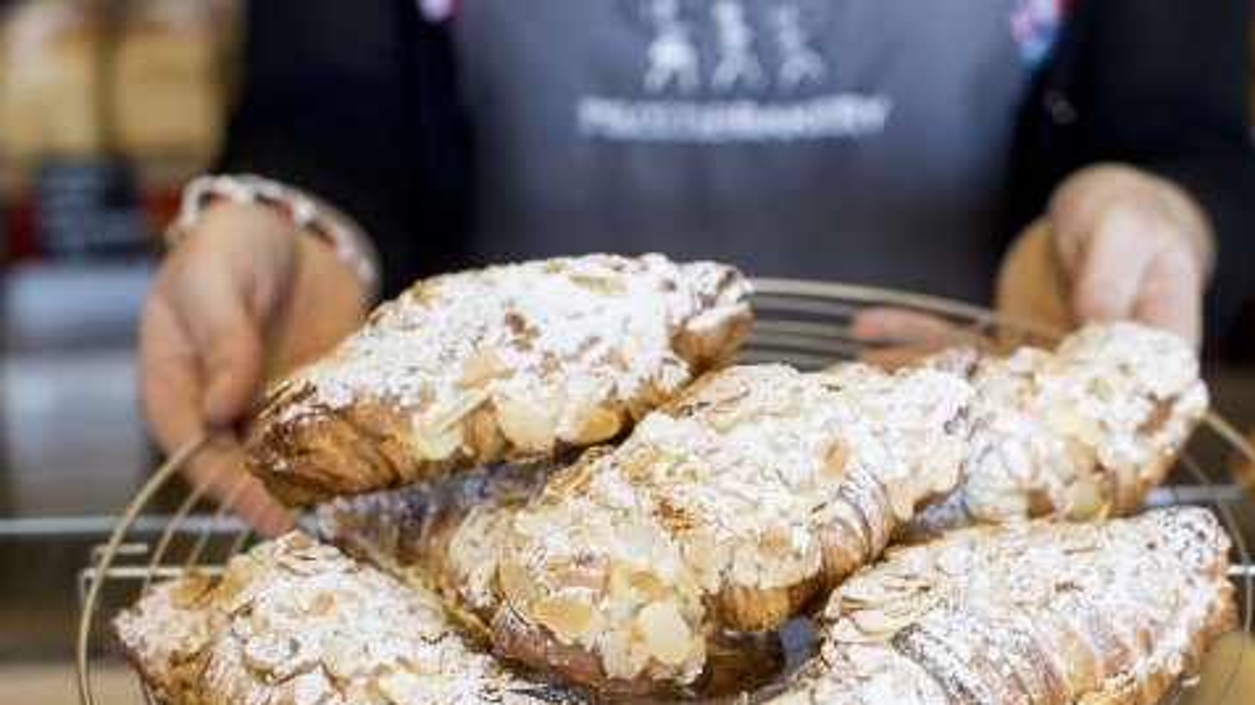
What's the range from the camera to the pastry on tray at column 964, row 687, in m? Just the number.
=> 0.687
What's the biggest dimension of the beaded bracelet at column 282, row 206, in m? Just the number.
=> 0.067
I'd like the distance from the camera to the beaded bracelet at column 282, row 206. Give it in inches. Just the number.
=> 37.7
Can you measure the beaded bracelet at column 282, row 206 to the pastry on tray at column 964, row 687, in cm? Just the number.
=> 37.9
